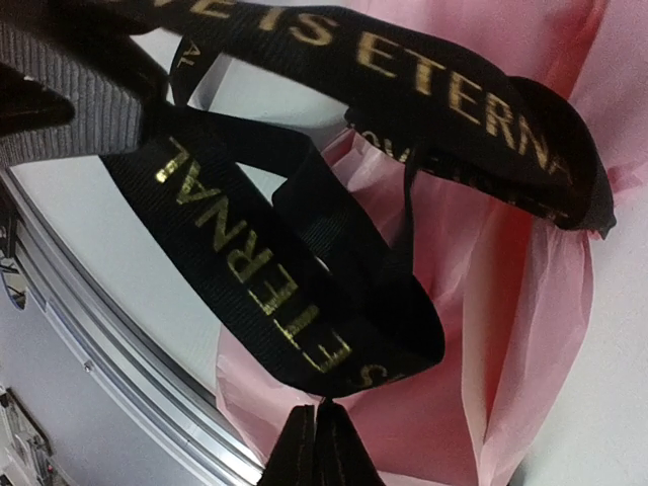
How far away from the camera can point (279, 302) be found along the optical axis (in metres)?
0.074

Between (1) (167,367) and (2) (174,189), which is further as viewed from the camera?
(1) (167,367)

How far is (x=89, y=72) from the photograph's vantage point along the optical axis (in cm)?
4.6

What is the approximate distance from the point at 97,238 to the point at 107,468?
1.072 ft

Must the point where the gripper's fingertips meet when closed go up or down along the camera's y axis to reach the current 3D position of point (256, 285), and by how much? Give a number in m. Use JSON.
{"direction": "up", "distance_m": 0.042}

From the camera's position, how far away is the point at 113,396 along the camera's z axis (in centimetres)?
27.2

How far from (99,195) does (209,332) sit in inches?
5.58

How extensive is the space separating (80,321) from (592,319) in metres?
0.389

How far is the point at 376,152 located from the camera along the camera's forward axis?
0.158 m

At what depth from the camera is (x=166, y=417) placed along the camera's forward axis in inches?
9.82

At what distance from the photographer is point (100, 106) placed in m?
0.052

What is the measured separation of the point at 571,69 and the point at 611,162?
0.045 m

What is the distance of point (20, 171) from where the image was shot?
0.294m

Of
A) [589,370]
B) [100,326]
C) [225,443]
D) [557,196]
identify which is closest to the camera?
[557,196]

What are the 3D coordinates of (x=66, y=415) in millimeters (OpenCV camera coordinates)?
(-338, 232, 347)

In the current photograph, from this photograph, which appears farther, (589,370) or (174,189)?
(589,370)

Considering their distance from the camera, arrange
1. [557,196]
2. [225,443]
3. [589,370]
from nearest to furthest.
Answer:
[557,196] < [589,370] < [225,443]

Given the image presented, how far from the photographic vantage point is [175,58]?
0.167 metres

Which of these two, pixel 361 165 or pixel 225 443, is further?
pixel 225 443

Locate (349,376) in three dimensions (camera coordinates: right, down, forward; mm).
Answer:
(8, 31, 78)

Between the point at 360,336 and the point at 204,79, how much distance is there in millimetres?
182

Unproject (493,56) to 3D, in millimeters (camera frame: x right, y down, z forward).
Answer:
(84, -89, 134)

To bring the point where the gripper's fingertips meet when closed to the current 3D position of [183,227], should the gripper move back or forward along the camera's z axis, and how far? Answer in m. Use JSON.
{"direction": "back", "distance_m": 0.024}

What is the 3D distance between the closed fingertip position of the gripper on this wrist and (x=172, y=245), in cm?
6.5

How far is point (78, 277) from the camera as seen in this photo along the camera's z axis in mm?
266

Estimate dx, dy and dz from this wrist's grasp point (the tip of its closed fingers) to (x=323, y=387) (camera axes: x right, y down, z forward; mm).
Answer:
(-1, -17, -16)

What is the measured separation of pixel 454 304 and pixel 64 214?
32.5 cm
